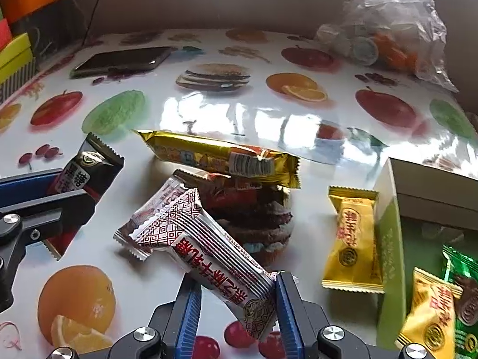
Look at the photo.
Copying the photo's arrangement of the long gold bar wrapper and the small gold packet at 351,244 onto a shelf, which side would the small gold packet at 351,244 occupy, right or left?
right
Dragging both straight at the camera, does the long gold bar wrapper reach it after the white-and-red patterned packet at 200,244?
yes
If a portrait-mode effect kept the foreground crisp and blurred the background, which of the small gold packet at 351,244 or the white-and-red patterned packet at 200,244 would end up sharper?
the white-and-red patterned packet
Which half of the picture (right or left) would you mask so that the part of the open green-and-white box at 390,235 disappears?
right
If the long gold bar wrapper were moved halfway toward the small gold packet at 351,244, would it then be right of the small gold packet at 351,244 in the camera's view?
no
